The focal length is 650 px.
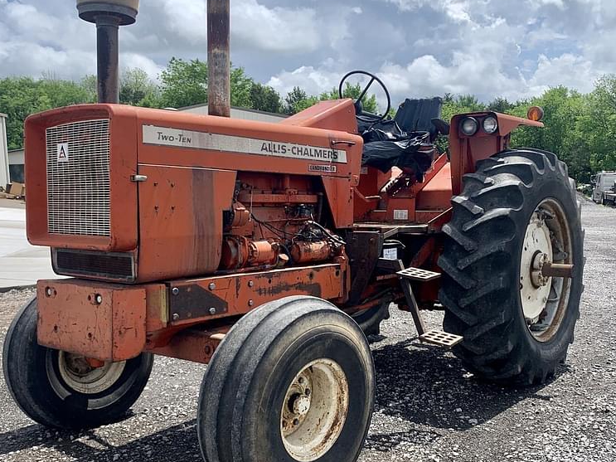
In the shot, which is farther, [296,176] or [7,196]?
[7,196]

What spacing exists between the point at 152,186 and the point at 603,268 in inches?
388

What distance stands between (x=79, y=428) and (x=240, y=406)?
1707 mm

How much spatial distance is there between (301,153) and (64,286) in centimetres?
159

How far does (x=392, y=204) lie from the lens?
560cm

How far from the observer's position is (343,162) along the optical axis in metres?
4.37

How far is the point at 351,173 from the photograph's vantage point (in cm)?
446

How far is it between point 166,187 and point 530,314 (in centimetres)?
307

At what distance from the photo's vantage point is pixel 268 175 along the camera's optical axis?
12.8ft

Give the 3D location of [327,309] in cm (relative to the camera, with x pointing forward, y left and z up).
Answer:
(309, -9, -38)

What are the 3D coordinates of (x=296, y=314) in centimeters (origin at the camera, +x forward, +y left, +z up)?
(295, 5, -38)

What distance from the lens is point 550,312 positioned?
17.2 feet

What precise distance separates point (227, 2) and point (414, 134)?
8.08 feet

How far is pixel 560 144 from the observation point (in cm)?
6524

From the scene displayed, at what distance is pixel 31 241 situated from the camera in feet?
11.6

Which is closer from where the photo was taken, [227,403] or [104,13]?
[227,403]

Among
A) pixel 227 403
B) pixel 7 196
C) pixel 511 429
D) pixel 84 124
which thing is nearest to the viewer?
pixel 227 403

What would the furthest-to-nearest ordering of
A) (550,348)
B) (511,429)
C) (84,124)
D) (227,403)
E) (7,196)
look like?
1. (7,196)
2. (550,348)
3. (511,429)
4. (84,124)
5. (227,403)

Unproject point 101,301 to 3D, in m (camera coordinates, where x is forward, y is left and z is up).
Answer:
(3.10, 0.98, -0.34)

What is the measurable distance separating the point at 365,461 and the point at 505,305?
147cm

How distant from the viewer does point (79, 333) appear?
3212 mm

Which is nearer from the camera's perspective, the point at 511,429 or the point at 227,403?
the point at 227,403

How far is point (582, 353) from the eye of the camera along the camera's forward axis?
18.5 ft
